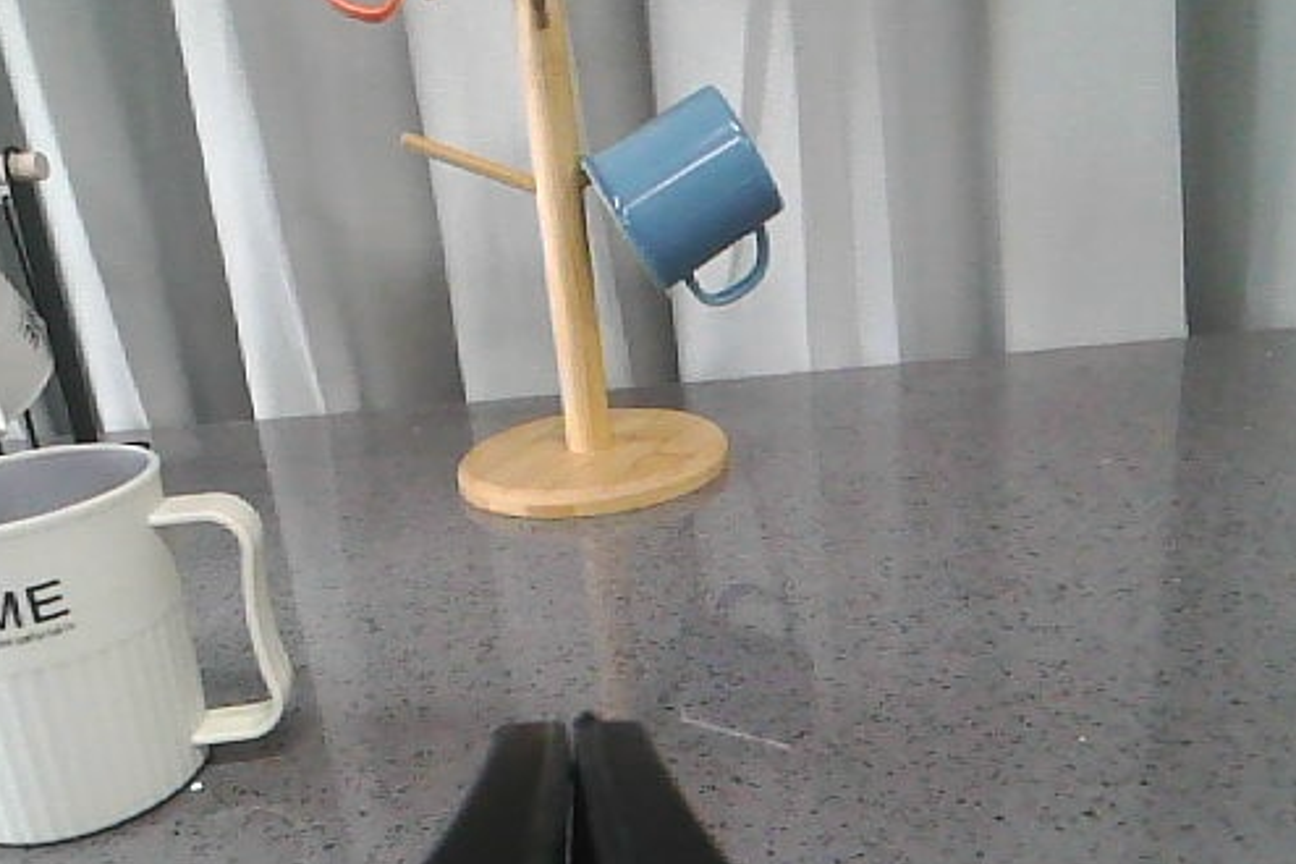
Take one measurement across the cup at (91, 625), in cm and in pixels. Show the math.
Real size ≈ 11.9 cm
Opposite edges: (30, 452), (154, 805)
Size in pixels = √((154 − 30)² + (805 − 452)²) = 374 px
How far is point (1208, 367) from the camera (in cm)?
66.4
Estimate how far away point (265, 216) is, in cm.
75.4
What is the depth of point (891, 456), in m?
0.593
